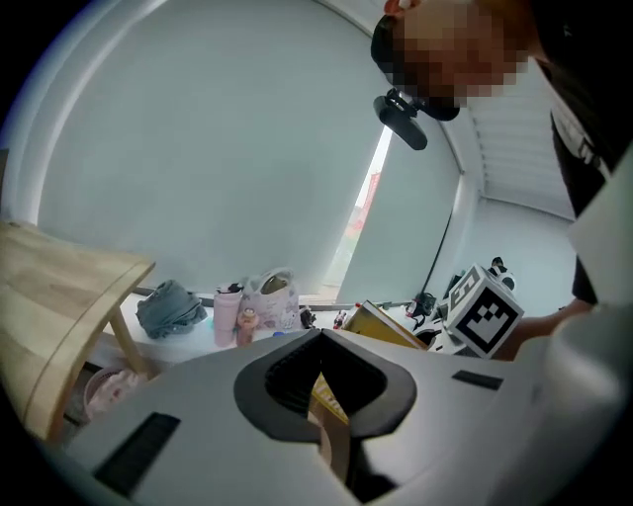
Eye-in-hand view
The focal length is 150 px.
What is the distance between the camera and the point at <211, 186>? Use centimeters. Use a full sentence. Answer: The point at <211, 186> has a depth from the camera of 49.0 centimeters.
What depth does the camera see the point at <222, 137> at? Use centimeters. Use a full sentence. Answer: Seen from the camera, the point at <222, 137> lies at a depth of 44.0 centimeters.
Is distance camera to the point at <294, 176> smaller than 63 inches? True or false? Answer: true
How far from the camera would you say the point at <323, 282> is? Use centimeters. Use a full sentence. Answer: The distance between the lens and the point at <323, 282> is 95.4 centimeters.
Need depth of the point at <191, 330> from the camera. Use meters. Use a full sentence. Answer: In this image, the depth of the point at <191, 330> is roughly 0.475 meters.
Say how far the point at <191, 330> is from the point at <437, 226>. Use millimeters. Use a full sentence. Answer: In the real scene, the point at <191, 330> and the point at <437, 226> are separated by 2325 millimeters, point to point.
